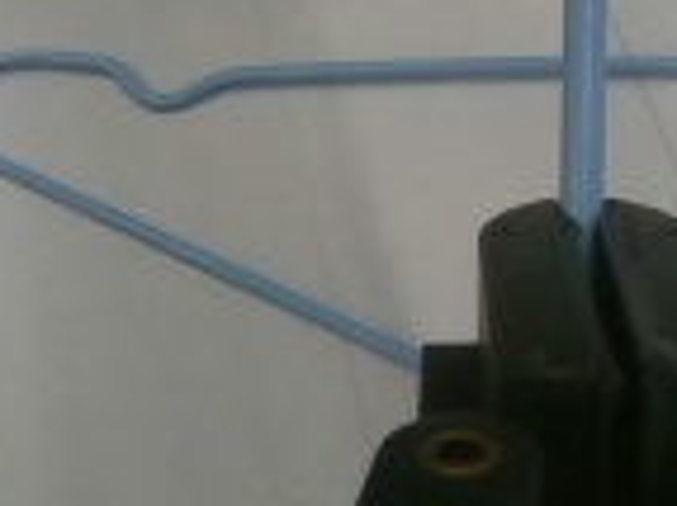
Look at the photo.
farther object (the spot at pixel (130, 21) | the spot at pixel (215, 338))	The spot at pixel (130, 21)
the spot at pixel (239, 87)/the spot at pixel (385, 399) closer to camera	The spot at pixel (385, 399)
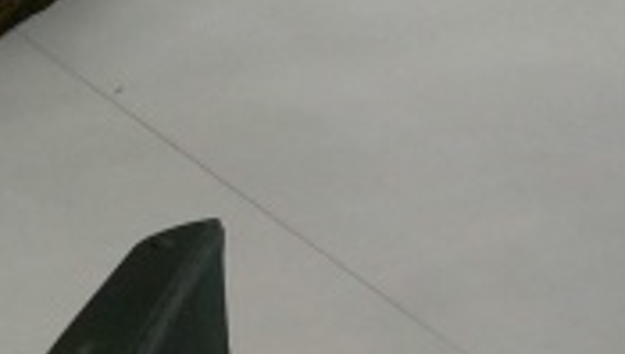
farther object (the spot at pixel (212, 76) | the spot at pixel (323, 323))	The spot at pixel (212, 76)
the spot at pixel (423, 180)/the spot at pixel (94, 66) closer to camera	The spot at pixel (423, 180)
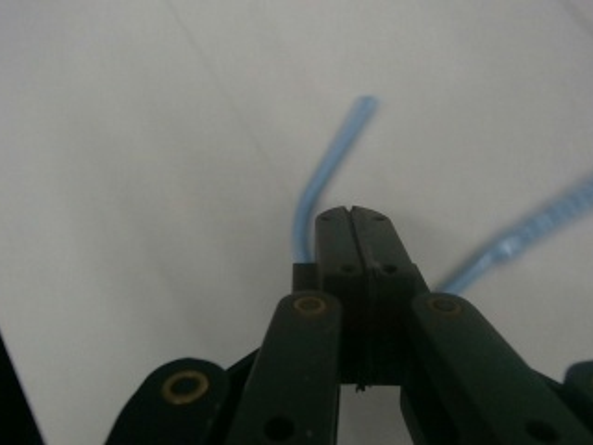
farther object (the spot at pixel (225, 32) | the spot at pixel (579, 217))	The spot at pixel (225, 32)
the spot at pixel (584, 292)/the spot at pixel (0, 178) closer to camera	The spot at pixel (584, 292)
